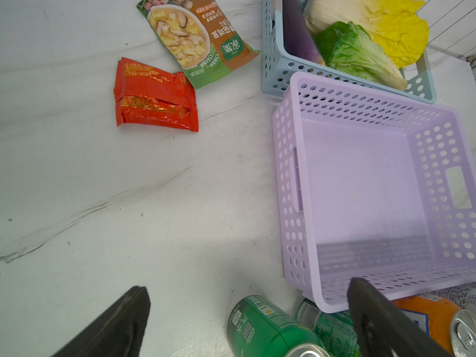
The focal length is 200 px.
The lilac basket seen at column 384, row 214 would fall on which page of a book spread, left or right, if the image is printed mirrored?
left

Where would you grab the lilac basket seen at column 384, row 214, its left or right side, to pull it in toward the middle of the image?
left

